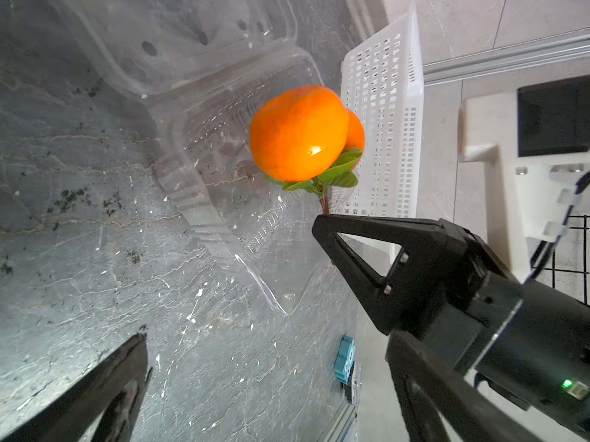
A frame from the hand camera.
Does the orange at (299, 125) fall outside a 30 mm band around the gripper's pointing axis? (Note: this means strictly more than that distance away.)
=> yes
For horizontal alignment with the stationary gripper, must the white basket at (381, 68) be moved to the left?
=> yes
In terms of distance from the camera, is the white basket at (381, 68) closer or farther than the orange at (299, 125)?
=> farther
